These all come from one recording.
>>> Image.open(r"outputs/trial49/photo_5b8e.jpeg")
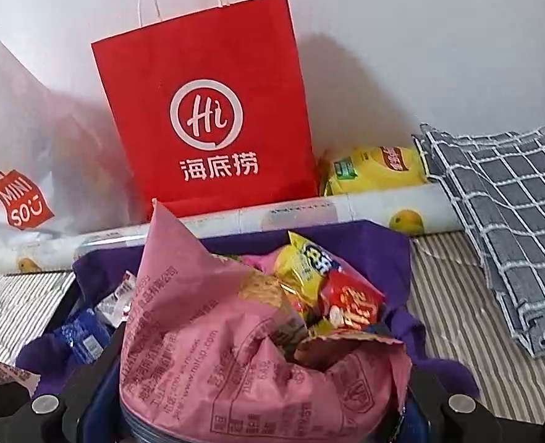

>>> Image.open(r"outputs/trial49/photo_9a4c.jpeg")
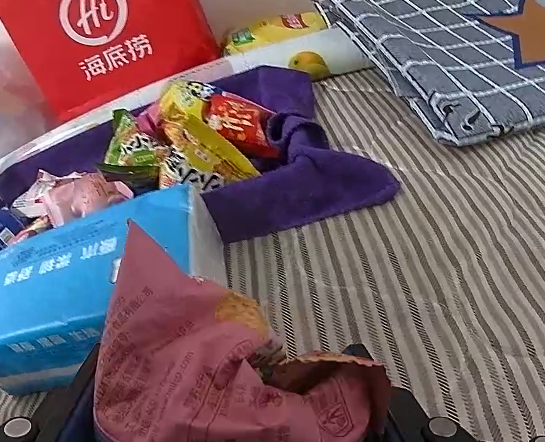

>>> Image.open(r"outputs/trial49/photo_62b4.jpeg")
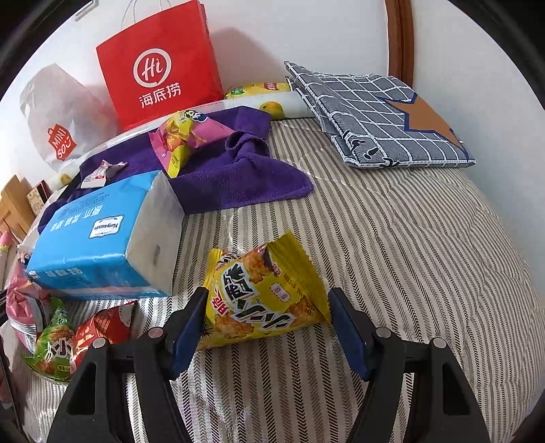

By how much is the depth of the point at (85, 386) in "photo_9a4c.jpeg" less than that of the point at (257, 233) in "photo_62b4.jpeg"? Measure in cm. 8.0 cm.
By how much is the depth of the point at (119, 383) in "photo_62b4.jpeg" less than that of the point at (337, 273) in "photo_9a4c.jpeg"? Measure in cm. 15.9 cm.
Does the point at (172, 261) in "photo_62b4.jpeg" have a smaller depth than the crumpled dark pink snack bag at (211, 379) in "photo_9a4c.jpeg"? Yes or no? No.
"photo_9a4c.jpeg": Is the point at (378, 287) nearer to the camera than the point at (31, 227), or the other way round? The point at (378, 287).
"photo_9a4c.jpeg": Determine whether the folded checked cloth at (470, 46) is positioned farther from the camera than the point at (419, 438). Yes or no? Yes.
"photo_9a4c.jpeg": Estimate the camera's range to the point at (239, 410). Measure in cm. ~7.6 cm.
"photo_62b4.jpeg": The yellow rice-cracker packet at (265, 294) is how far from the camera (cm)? ~8.8 cm.
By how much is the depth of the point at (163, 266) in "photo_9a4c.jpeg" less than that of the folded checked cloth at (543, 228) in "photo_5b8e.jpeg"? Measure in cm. 23.1 cm.
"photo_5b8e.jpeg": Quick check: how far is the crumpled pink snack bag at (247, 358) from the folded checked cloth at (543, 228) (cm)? ~38.4 cm.
